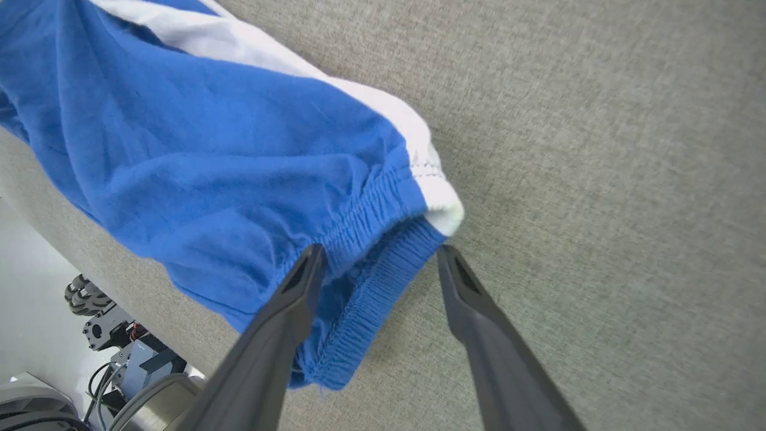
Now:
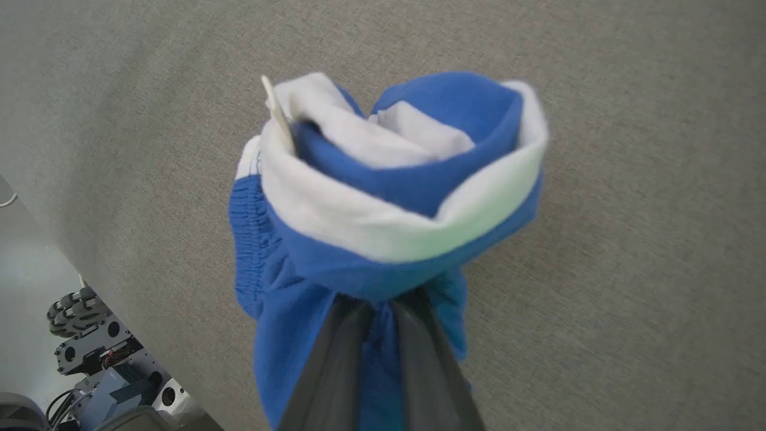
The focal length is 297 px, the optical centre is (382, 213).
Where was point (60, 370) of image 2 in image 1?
[91, 347]
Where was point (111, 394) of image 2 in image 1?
[141, 365]
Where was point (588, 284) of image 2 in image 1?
[675, 212]
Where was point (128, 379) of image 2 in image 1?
[155, 349]
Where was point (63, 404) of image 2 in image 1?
[104, 376]
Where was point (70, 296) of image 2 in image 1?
[81, 277]
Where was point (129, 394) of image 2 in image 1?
[158, 364]
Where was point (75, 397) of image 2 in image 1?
[113, 369]
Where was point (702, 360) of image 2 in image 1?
out of view
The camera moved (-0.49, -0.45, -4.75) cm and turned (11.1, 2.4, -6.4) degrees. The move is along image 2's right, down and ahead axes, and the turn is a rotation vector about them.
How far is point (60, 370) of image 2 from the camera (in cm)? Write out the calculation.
Same point in image 1: (91, 347)
Lens distortion: too large to triangulate
Estimated depth: about 46.1 cm
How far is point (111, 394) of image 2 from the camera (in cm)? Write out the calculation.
Same point in image 1: (141, 365)
Lens distortion: too large to triangulate
Estimated depth: about 40.8 cm
